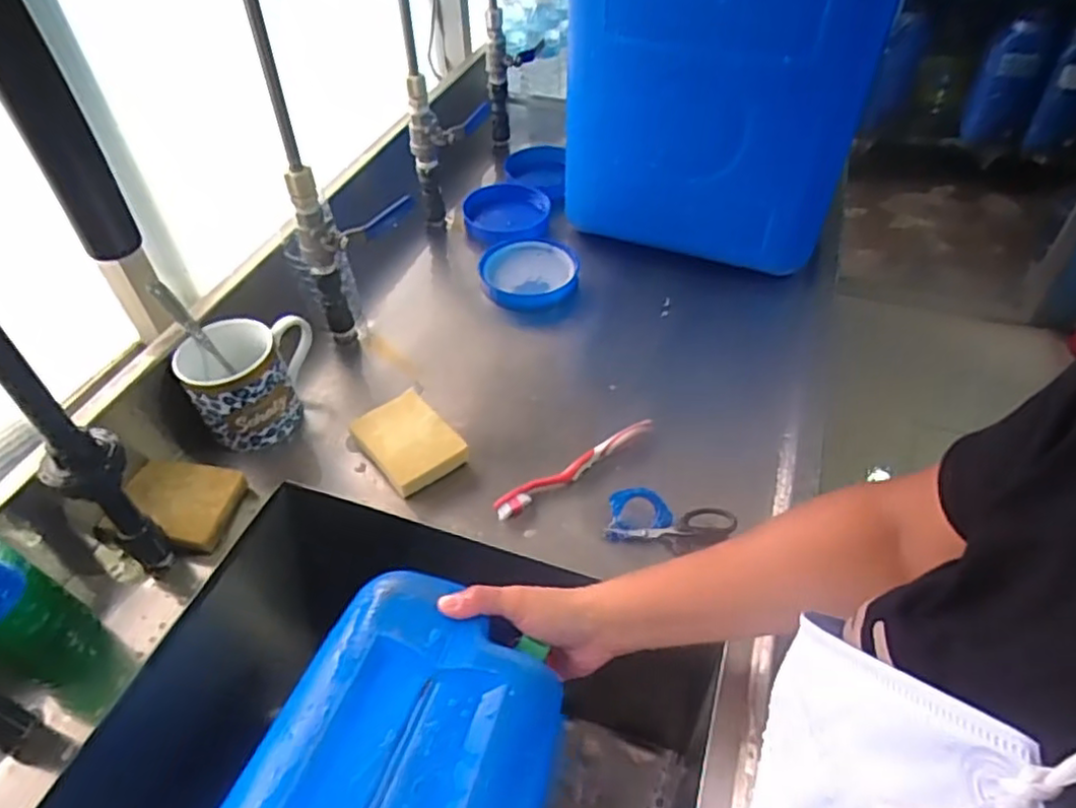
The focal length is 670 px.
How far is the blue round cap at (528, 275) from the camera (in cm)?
84.2
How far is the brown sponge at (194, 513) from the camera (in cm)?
61.0
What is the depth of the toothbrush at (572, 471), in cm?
65.0
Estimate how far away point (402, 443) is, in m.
0.642
